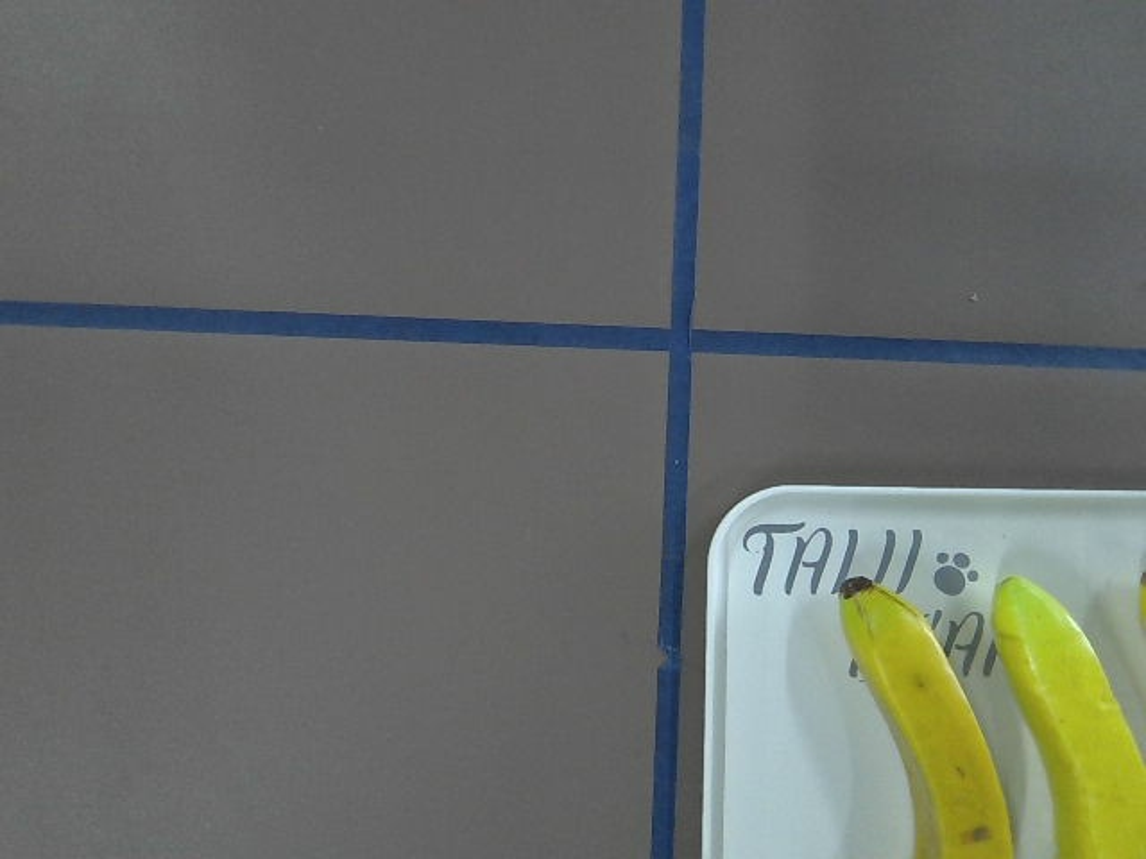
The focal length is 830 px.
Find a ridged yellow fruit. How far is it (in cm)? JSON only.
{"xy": [1093, 759], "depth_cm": 32.3}
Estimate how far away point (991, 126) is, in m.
0.361
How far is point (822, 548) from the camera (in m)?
0.357
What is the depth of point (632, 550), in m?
0.356
